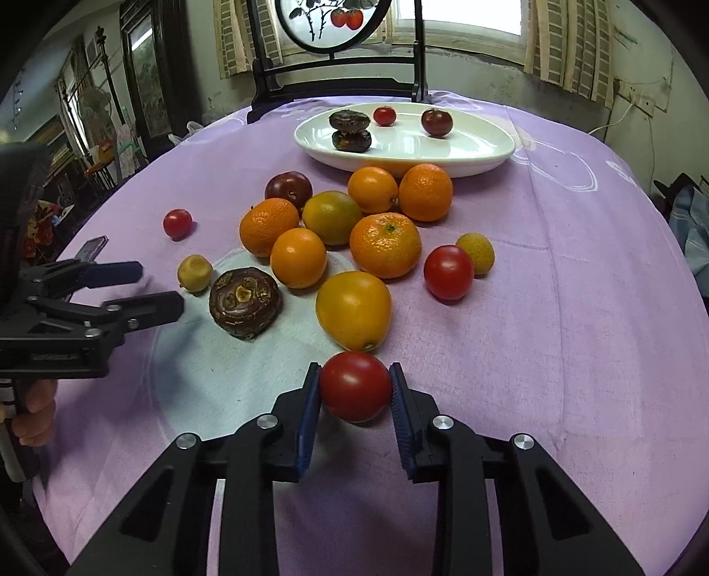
Q1. what's the real distance pixel [338, 463] to pixel [329, 178]
Give it in centimeters. Roughly is fine. Use a full sentence.
A1. Measured in 3D, the distance from pixel [338, 463] to pixel [329, 178] is 24 cm.

Q2. what's the real distance pixel [223, 258] to pixel [266, 462]
Give it in centimeters. Roughly is fine. Use a full sentence.
A2. Measured in 3D, the distance from pixel [223, 258] to pixel [266, 462] is 17 cm.

Q3. what's the real distance pixel [398, 376] to pixel [367, 433]
Give it in centimeters. Roughly is fine. Use a full sentence.
A3. Measured in 3D, the distance from pixel [398, 376] to pixel [367, 433] is 3 cm.

Q4. Is pixel [338, 463] in excess of 18 cm from the lens?
A4. nope

Q5. Is pixel [223, 258] nearer to the point the photo was taken from than pixel [329, 178]?
A5. yep

Q6. How far away from the viewer does pixel [398, 376] sit (centimeters)? Roughly is fine. Use a full sentence.
A6. The depth of pixel [398, 376] is 11 cm.

Q7. How far away from the viewer does pixel [266, 462] sit (centimeters)? Roughly is fine. Use a full sentence.
A7. The estimated depth of pixel [266, 462] from the camera is 6 cm.

